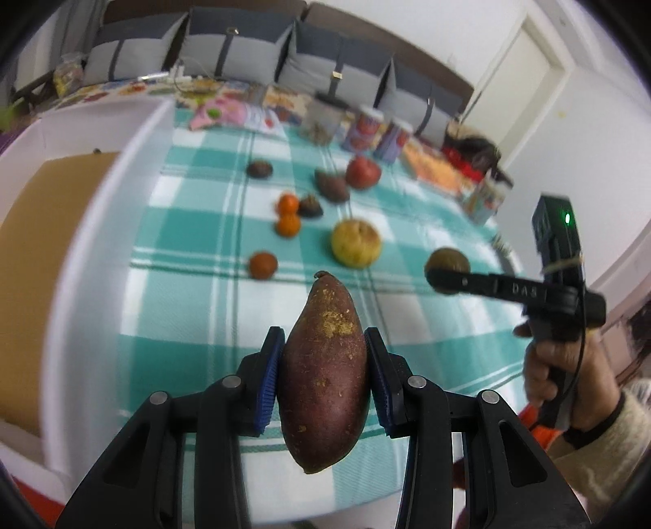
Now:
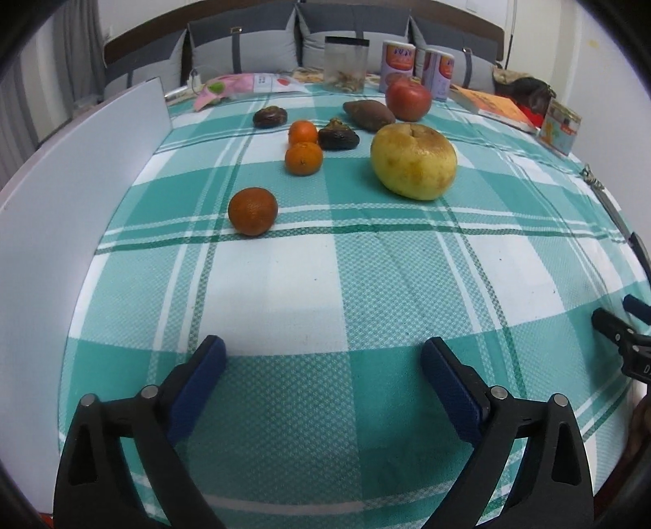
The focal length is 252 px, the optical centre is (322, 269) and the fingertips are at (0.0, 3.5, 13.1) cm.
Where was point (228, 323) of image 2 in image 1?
[256, 335]
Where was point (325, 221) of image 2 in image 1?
[301, 276]
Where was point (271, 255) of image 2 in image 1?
[273, 294]
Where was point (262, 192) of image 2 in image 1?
[271, 257]
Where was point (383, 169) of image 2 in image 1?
[337, 250]
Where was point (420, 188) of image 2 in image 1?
[356, 264]
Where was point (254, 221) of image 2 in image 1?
[267, 274]
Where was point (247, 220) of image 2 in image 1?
[263, 273]
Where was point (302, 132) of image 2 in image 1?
[290, 205]
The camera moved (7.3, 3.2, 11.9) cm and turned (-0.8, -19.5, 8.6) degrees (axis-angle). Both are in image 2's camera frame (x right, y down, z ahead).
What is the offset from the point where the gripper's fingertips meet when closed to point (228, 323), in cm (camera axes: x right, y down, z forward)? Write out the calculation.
In image 1: (256, 335)
Lens distortion: small
With the camera's turn undone = (256, 335) rotated by (0.8, 19.5, -8.6) degrees = (353, 332)
Shift in x = 353 - 228 = 125 px
Pixels from centre = 353 - 322 = 31 px
Depth = (focal length · move right - pixels from centre · move ahead) / shift = (252 · 7.3 - 31 · 11.9) / 125 = (1839.6 - 368.9) / 125 = 1470.7 / 125 = 11.8 cm
Right of the camera ≈ -4.7 cm
Down from the camera ≈ 2.7 cm
Offset = (right, down, depth) - fingertips = (-4.7, 2.7, 11.8) - (0.0, 3.5, 13.1) = (-4.7, -0.8, -1.3) cm
Between the fingers? maybe
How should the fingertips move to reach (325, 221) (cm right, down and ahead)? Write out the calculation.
In image 1: (301, 276)
Lens distortion: small
With the camera's turn undone = (301, 276) rotated by (0.8, 19.5, -8.6) degrees = (389, 269)
Shift in x = 389 - 325 = 64 px
Pixels from centre = 389 - 322 = 67 px
Depth = (focal length · move right - pixels from centre · move ahead) / shift = (252 · 7.3 - 67 · 11.9) / 64 = (1839.6 - 797.3) / 64 = 1042.3 / 64 = 16.3 cm
Right of the camera = (x - centre x) · depth / focal length = (325 - 322) · 16.3 / 252 = 0.2 cm
Down from the camera = (y - centre y) · depth / focal length = (221 - 269) · 16.3 / 252 = -3.1 cm
Offset = (right, down, depth) - fingertips = (0.2, -3.1, 16.3) - (0.0, 3.5, 13.1) = (0.2, -6.6, 3.2) cm
Between the fingers? no
